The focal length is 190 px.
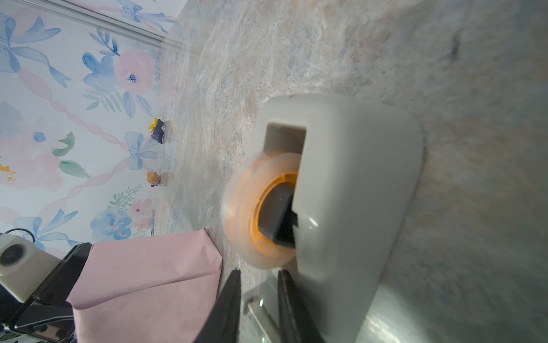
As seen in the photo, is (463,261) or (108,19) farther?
(108,19)

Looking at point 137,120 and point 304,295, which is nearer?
point 304,295

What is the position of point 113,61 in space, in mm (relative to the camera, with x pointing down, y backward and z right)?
(-356, -666, -514)

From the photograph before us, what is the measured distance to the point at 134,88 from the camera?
2.348 feet

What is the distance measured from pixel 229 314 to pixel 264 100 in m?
0.151

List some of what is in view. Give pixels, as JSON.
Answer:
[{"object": "clear tape strip", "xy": [260, 302]}]

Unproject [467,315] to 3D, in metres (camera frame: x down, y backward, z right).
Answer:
(0.048, -0.069, 0.074)

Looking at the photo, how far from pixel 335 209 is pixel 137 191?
91.2 centimetres

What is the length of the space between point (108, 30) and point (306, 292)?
0.902m

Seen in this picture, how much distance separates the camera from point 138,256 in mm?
222

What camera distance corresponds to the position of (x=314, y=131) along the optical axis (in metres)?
0.061

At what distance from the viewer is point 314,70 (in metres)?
0.129

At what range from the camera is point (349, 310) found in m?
0.084

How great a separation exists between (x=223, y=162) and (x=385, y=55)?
0.191 metres

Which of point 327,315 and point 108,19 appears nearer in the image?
point 327,315

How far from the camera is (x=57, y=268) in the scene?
258 millimetres

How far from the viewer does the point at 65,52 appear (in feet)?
1.956

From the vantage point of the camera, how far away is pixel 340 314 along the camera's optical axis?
81 mm
